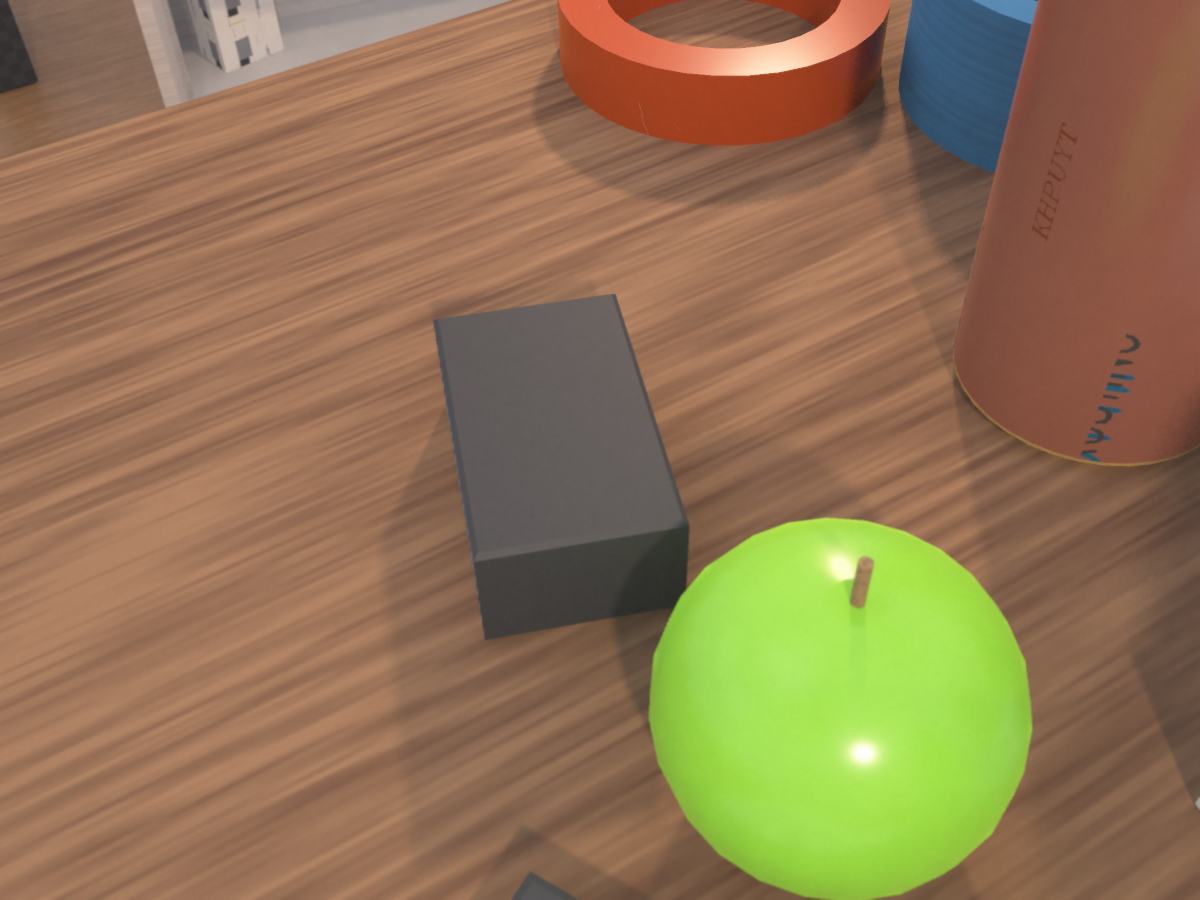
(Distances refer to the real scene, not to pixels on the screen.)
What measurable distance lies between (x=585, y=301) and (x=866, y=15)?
164mm

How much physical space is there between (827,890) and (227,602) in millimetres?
144

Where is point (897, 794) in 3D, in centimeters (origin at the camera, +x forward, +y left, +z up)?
(19.4, -4.5, -5.2)

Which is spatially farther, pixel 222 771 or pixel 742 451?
pixel 742 451

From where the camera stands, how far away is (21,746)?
25.7 centimetres

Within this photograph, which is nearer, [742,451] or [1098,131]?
[1098,131]

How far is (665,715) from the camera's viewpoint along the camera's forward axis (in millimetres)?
214

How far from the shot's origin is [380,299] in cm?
34.8

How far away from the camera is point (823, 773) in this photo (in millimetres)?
195

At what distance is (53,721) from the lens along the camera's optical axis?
261 millimetres

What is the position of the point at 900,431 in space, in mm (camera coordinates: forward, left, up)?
(311, -73, 4)

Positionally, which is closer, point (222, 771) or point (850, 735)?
point (850, 735)

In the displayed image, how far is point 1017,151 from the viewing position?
0.27m

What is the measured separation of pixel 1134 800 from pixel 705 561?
98mm

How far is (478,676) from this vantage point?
266mm

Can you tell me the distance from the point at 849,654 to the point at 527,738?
0.271 feet

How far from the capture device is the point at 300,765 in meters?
0.25
